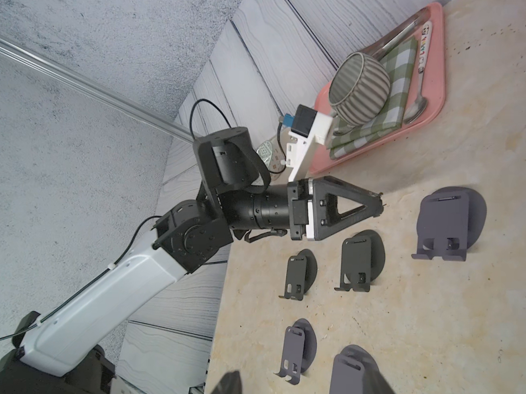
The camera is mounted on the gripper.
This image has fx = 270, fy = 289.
Q: The gripper should point straight at the spoon at (x=413, y=111). How far must it move in each in-plane direction? Use meters.
A: Right 0.170 meters; up 0.046 meters
Q: What's the range from the camera to the spoon at (x=413, y=111)? Use meters.
A: 0.421 meters
